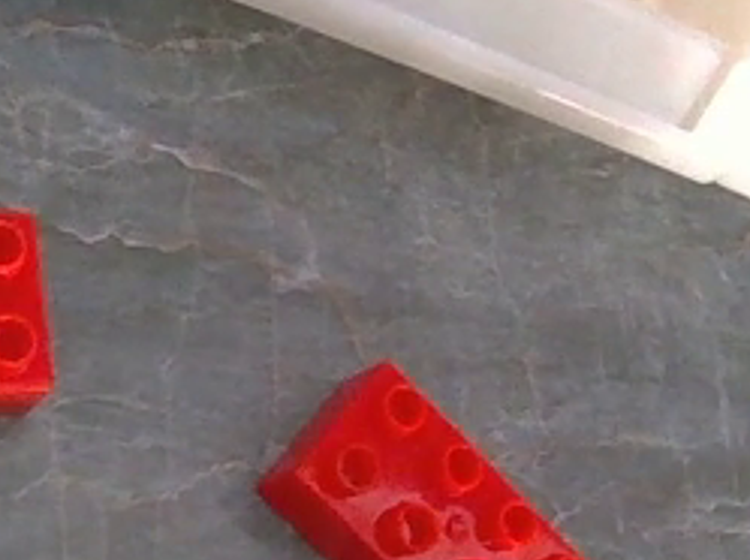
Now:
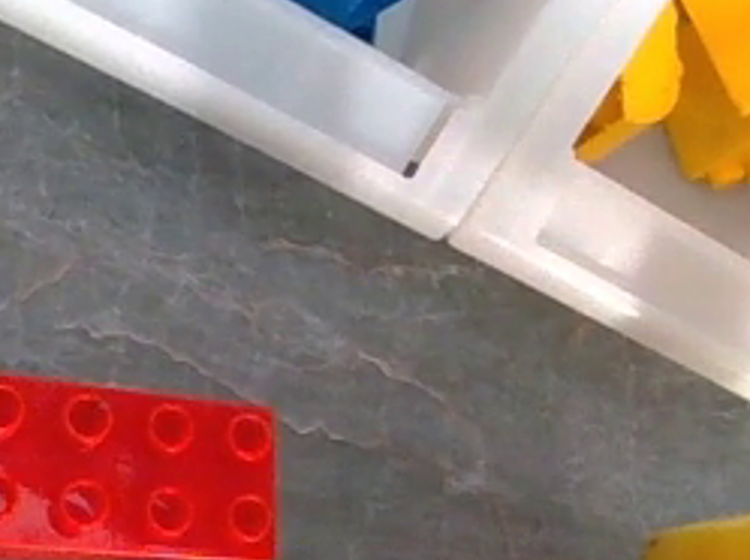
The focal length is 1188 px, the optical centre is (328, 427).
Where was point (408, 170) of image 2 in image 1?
out of view
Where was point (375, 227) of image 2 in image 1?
out of view
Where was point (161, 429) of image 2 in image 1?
out of view
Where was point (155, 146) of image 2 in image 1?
out of view
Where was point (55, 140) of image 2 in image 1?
out of view
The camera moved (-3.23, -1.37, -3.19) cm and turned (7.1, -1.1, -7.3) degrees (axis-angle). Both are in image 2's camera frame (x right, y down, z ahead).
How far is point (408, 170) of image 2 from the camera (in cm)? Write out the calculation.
Match in image 1: out of view, so can't triangulate
Depth by eye ≈ 24.7 cm
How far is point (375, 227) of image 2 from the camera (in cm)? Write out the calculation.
Match in image 1: out of view, so can't triangulate
Depth by eye ≈ 28.5 cm
